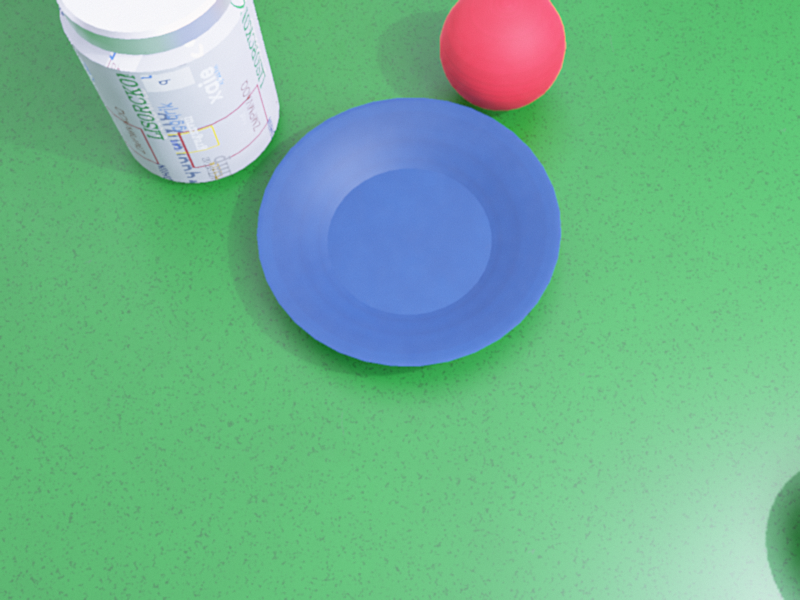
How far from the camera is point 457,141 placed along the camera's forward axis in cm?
49.2

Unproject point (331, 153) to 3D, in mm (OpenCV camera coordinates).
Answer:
(-37, -78, 490)

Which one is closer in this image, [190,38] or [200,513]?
[190,38]

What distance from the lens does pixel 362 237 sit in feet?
1.58

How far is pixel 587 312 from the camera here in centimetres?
46.4

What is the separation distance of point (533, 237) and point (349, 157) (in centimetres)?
10.8

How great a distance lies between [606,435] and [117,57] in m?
0.28

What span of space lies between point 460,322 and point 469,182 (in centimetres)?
8.3

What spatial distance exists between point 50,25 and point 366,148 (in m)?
0.22

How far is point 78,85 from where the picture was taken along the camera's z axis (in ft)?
1.74

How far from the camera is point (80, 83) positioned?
532mm

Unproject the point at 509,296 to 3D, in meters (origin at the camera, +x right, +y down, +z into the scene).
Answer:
(0.054, -0.002, 0.453)

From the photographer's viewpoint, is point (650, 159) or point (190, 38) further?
point (650, 159)

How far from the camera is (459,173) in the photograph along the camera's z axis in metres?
0.49

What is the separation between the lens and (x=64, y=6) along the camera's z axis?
0.40 meters

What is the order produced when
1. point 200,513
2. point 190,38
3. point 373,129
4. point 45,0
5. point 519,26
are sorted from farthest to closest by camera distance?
point 45,0 → point 373,129 → point 519,26 → point 200,513 → point 190,38

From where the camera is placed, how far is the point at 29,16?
0.55m
